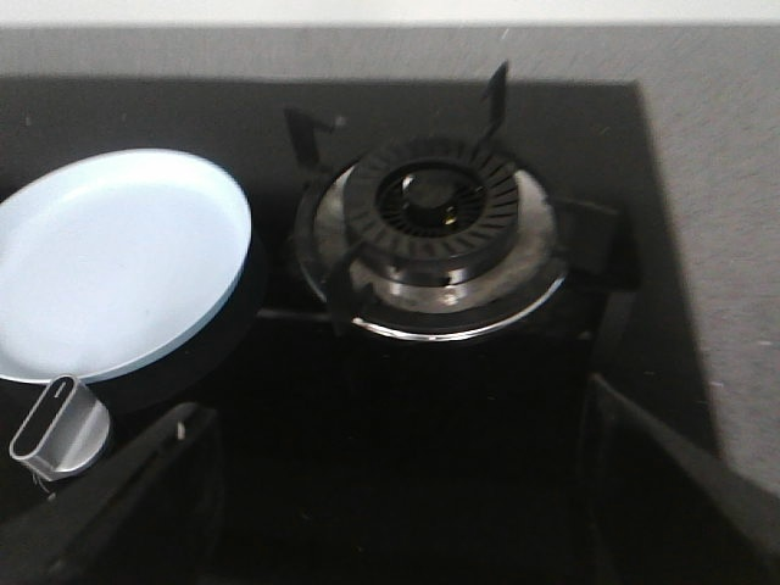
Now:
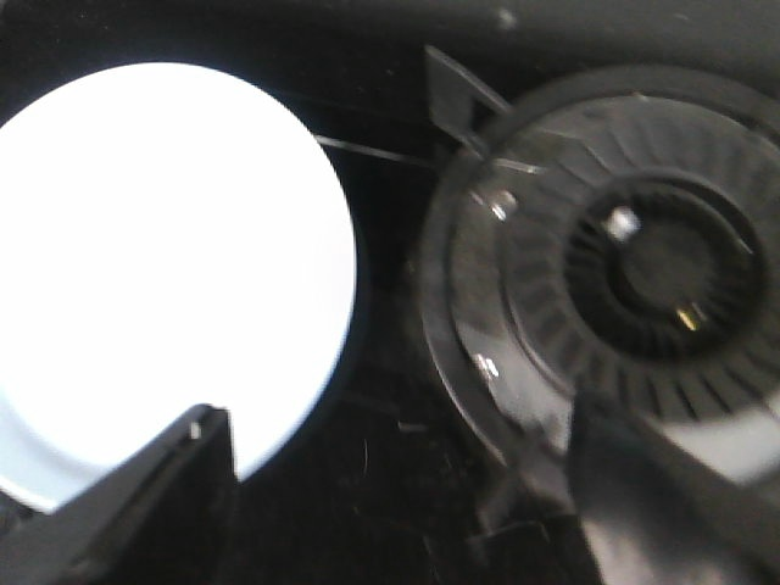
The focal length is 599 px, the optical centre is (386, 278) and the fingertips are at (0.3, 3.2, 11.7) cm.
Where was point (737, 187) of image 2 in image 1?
[463, 158]
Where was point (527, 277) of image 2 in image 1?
[353, 209]
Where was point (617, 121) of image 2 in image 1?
[396, 143]
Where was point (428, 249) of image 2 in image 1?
[299, 222]
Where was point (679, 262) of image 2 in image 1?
[437, 188]
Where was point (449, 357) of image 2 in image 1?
[316, 273]
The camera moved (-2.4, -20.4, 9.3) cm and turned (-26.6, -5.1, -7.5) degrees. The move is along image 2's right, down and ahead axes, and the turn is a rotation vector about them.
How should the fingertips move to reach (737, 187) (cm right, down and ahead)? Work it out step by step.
Match in image 1: (463, 158)
Lens distortion: small
With the camera's turn undone = (463, 158) rotated by (26.6, 5.1, 7.5) degrees = (585, -174)
Parallax in y = -174 - 187 = -361 px
Pixels from centre = -174 - 278 = -452 px
Depth = (focal length * move down - pixels from centre * move ahead) / parallax = (599 * (-20.4) - (-452) * 9.3) / (-361) = (-12219.6 - (-4203.6)) / (-361) = -8016 / (-361) = 22.2 cm
Right of the camera = (x - centre x) * depth / focal length = (737 - 386) * 22.2 / 599 = 13.0 cm
Down from the camera = (y - centre y) * depth / focal length = (187 - 278) * 22.2 / 599 = -3.4 cm
Offset = (right, down, depth) - fingertips = (13.0, -3.4, 22.2) - (0.3, 3.2, 11.7) = (12.7, -6.6, 10.5) cm
Between the fingers? no
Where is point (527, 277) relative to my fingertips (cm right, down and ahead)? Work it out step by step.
Match in image 1: (353, 209)
Lens distortion: small
With the camera's turn undone = (353, 209) rotated by (26.6, 5.1, 7.5) degrees = (438, -114)
Parallax in y = -114 - 277 = -391 px
Pixels from centre = -114 - 278 = -392 px
Depth = (focal length * move down - pixels from centre * move ahead) / parallax = (599 * (-20.4) - (-392) * 9.3) / (-391) = (-12219.6 - (-3645.6)) / (-391) = -8574 / (-391) = 21.9 cm
Right of the camera = (x - centre x) * depth / focal length = (527 - 386) * 21.9 / 599 = 5.2 cm
Down from the camera = (y - centre y) * depth / focal length = (277 - 278) * 21.9 / 599 = 0.0 cm
Offset = (right, down, depth) - fingertips = (5.2, 0.0, 21.9) - (0.3, 3.2, 11.7) = (4.9, -3.2, 10.2) cm
Between the fingers? no
